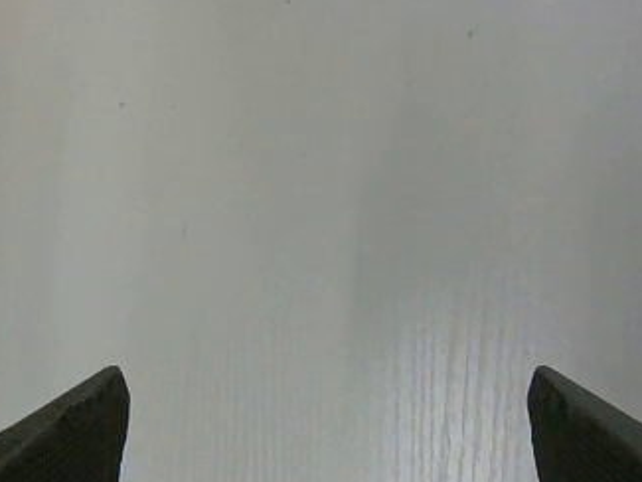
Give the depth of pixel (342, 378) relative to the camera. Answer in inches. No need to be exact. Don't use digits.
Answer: eleven inches
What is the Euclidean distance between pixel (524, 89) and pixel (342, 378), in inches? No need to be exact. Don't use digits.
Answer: five inches
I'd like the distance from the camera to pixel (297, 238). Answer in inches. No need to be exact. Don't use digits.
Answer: twelve inches
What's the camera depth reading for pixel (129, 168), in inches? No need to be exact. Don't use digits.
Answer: fourteen inches
